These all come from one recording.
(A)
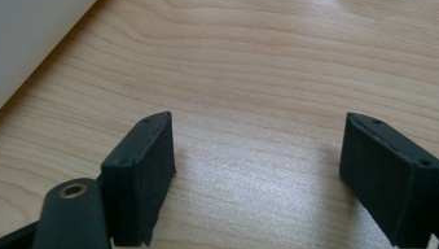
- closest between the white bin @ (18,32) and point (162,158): Point (162,158)
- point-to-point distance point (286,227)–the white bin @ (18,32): 12.5 centimetres
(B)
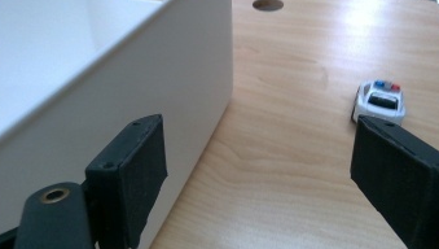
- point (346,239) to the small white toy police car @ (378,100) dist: 12.1 centimetres
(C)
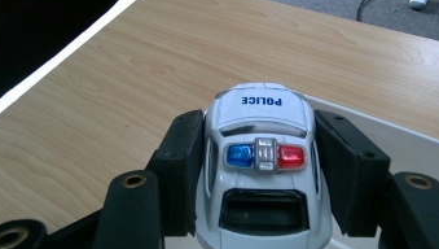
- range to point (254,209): 7.6 centimetres
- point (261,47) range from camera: 38.8 centimetres
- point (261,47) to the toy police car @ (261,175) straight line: 33.7 centimetres
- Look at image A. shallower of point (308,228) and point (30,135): Point (308,228)
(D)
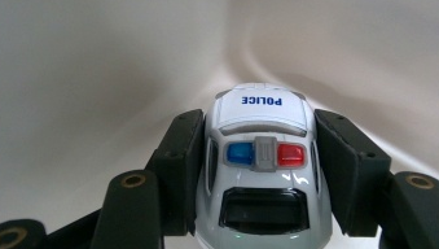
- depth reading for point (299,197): 7.4 centimetres
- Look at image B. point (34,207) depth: 5.9 centimetres
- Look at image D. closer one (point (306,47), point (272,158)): Point (272,158)
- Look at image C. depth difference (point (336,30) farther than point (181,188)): 31.2 centimetres
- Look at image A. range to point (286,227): 9.6 centimetres
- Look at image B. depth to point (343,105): 27.7 centimetres
